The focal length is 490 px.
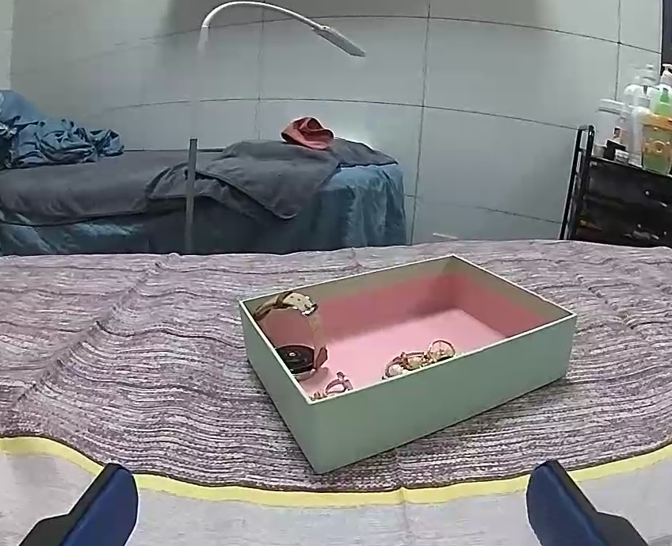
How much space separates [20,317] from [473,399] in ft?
1.355

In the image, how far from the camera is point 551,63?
4.192 ft

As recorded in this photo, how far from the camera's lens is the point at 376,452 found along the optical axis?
26.2 cm

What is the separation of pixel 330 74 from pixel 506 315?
1.396m

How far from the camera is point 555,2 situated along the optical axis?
47.66 inches

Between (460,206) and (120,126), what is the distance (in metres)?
1.495

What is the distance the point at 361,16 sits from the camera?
146.3 cm

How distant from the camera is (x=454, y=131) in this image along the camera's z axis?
4.801 feet

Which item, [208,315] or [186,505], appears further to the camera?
[208,315]

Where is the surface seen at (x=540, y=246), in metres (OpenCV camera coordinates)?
(0.267, -0.039, 0.600)

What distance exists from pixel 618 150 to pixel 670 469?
2.868 ft

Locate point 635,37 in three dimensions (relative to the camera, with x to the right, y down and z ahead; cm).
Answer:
(88.9, -73.4, 114.0)

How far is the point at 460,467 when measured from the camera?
0.247m

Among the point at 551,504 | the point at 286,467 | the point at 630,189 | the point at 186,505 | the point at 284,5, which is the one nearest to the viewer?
the point at 551,504

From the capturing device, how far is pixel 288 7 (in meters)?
1.546

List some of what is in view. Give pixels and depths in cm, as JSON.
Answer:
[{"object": "watch", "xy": [295, 330], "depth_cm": 33.7}, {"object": "striped bedspread", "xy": [13, 337], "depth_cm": 36.4}, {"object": "green box", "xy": [433, 391], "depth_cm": 26.6}]

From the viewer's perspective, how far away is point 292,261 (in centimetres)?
58.3

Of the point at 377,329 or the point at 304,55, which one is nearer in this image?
the point at 377,329
